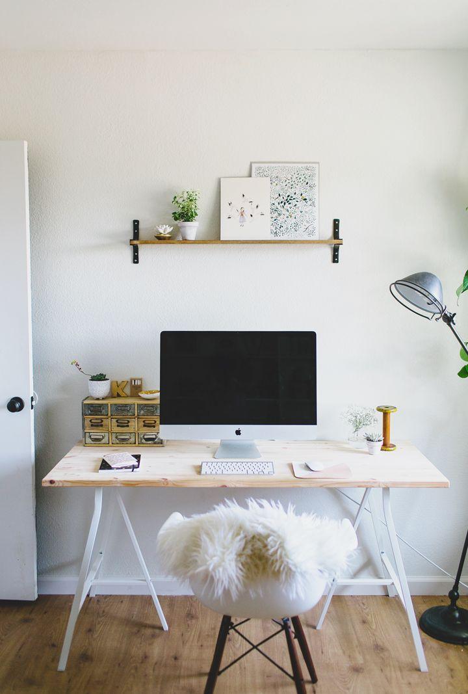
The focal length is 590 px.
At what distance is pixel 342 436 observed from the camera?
2.77m

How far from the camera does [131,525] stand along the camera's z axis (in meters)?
2.69

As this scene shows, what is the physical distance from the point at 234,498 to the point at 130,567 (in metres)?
0.60

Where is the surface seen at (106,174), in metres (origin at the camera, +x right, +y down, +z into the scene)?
(-0.58, -0.78, 2.68)

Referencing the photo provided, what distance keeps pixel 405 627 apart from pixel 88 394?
1736 millimetres

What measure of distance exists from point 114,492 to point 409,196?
1.89 m

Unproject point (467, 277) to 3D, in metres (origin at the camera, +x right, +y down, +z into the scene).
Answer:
(0.97, -0.29, 2.47)

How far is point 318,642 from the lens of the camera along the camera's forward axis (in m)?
2.45

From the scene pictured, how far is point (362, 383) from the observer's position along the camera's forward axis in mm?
2770

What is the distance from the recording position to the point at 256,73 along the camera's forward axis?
2641 mm

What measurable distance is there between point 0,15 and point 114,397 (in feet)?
5.26

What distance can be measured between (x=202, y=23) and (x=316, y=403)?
1.60m

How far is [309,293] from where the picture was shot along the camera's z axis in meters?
2.73

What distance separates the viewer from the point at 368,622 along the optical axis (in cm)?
259

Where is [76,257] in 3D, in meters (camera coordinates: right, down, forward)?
(-0.72, -0.41, 2.72)

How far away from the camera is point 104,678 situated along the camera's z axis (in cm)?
223

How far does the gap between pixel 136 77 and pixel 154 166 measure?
40 cm

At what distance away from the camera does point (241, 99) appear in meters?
2.65
